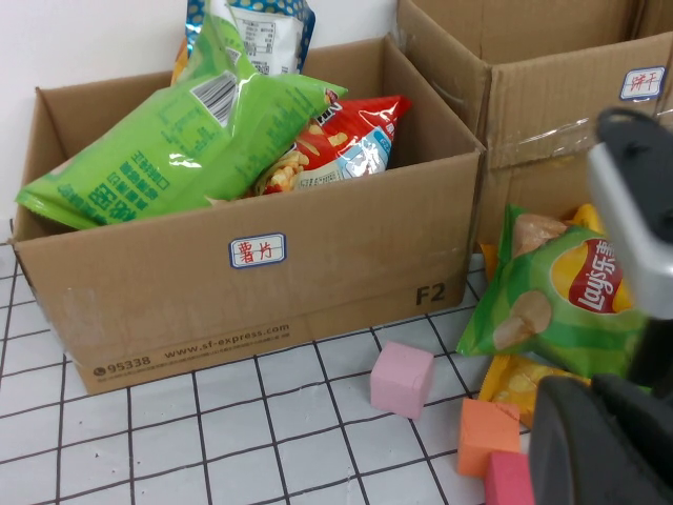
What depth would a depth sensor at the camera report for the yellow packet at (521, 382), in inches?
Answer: 17.5 inches
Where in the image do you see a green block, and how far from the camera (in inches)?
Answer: I can't tell, because I don't see any green block.
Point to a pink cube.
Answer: (400, 380)
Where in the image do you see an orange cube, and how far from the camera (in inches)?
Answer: (486, 433), 15.7 inches
